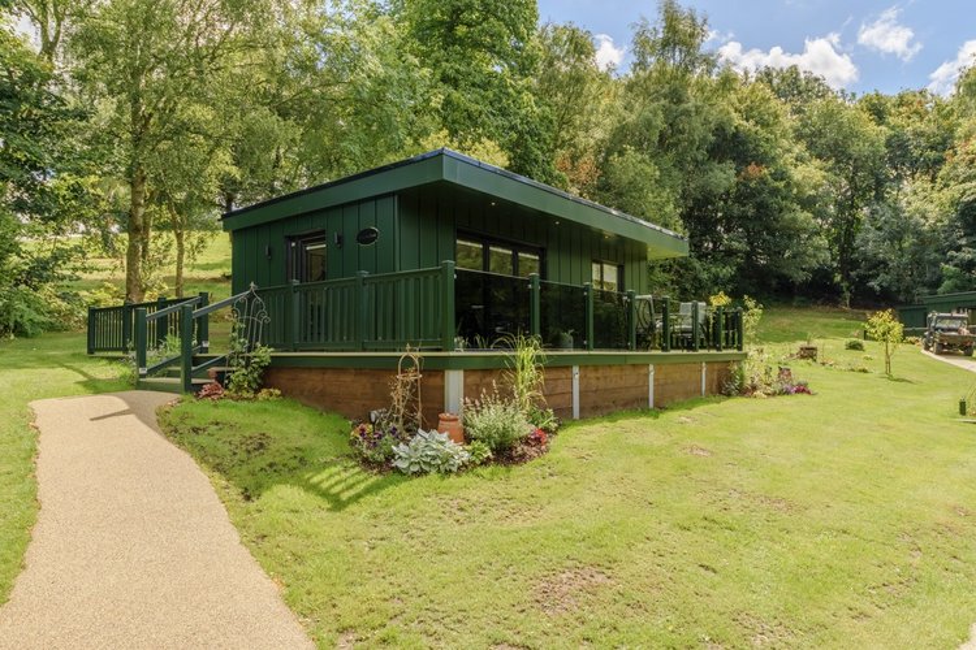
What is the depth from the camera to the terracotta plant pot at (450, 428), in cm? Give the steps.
Edge pixels: (455, 414), (455, 443)
True span across the line of sight ~ 29.7 cm
Span in pixels = 443 - 414 = 29 px
Focal length ~ 560 px
Depth = focal length * true span / span in pixels = 560 * 29.7 / 29 = 573.5 cm
